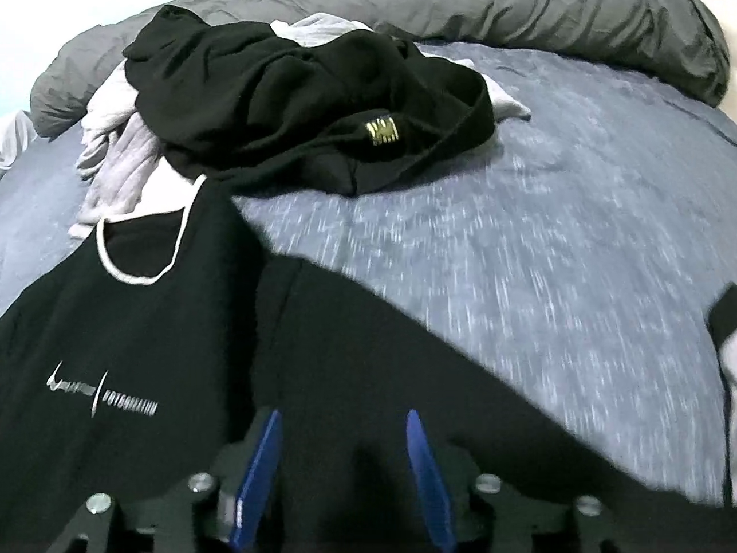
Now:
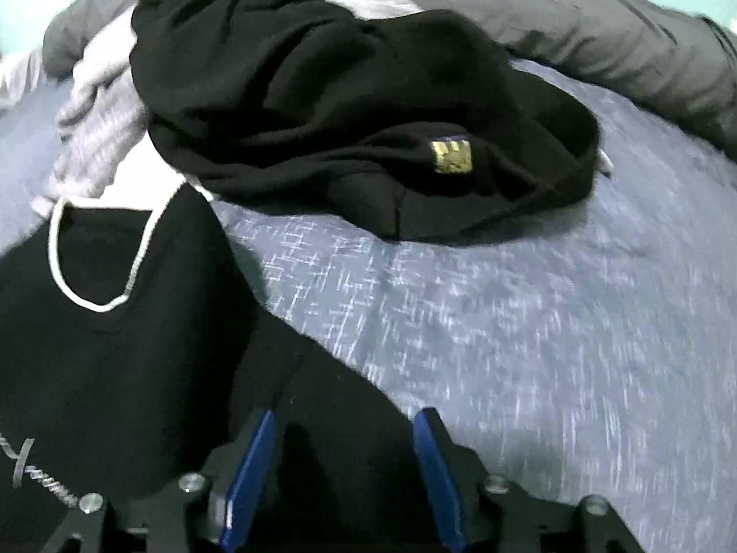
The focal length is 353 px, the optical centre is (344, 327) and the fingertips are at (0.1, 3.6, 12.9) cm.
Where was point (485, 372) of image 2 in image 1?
[427, 260]
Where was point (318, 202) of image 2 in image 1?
[296, 182]
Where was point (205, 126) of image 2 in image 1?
[209, 144]
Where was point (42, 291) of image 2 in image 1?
[97, 282]
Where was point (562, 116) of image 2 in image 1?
[458, 82]
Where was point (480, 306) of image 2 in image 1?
[420, 224]
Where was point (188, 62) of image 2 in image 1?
[184, 101]
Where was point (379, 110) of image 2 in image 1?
[328, 110]
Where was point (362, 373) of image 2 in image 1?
[341, 273]
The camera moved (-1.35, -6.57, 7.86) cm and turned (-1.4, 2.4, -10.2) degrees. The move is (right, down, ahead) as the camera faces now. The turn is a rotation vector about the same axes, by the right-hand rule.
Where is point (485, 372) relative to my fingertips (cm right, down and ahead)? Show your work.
Match in image 1: (427, 260)
Lens distortion: small
With the camera's turn undone = (427, 260) rotated by (1.4, -2.4, 10.2) degrees = (423, 266)
Disparity in y = 266 − 372 = -106 px
Pixels from centre = 266 − 327 = -61 px
Depth = (focal length × move down − pixels from centre × move ahead) ÷ disparity = (353 × (-6.57) − (-61) × 7.86) ÷ (-106) = (-2319.21 − (-479.46)) ÷ (-106) = -1839.75 ÷ (-106) = 17.4 cm
Right of the camera ≈ 7.4 cm
Down from the camera ≈ 2.4 cm
Offset = (right, down, depth) − fingertips = (7.4, 2.4, 17.4) − (0.1, 3.6, 12.9) = (7.3, -1.2, 4.5) cm
Would closing now pinch that exact spot? no
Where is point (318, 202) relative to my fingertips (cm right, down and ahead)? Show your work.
Match in image 1: (296, 182)
Lens distortion: too large to triangulate
Depth ≈ 21.9 cm
Right of the camera ≈ -1.7 cm
Down from the camera ≈ -8.1 cm
Offset = (right, down, depth) − fingertips = (-1.7, -8.1, 21.9) − (0.1, 3.6, 12.9) = (-1.8, -11.7, 9.0) cm
Would closing now pinch that exact spot? no
